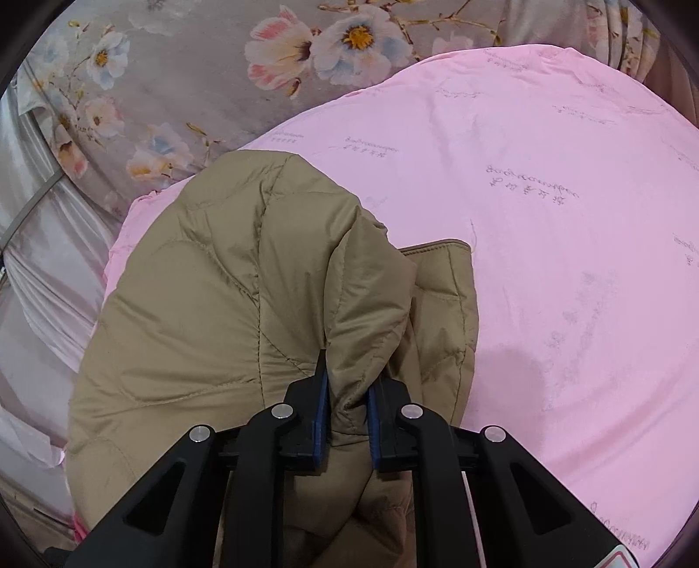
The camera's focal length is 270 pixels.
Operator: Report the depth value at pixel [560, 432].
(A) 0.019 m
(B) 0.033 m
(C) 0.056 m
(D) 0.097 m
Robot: D
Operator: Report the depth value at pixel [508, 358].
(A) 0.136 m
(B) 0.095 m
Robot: A
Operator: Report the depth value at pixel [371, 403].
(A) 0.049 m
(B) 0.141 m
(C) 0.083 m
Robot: C
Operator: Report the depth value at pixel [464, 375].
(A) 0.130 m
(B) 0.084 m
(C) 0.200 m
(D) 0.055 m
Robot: A
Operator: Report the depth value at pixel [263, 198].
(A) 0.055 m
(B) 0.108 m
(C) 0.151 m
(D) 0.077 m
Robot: C
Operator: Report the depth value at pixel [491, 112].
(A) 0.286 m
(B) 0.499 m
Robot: A
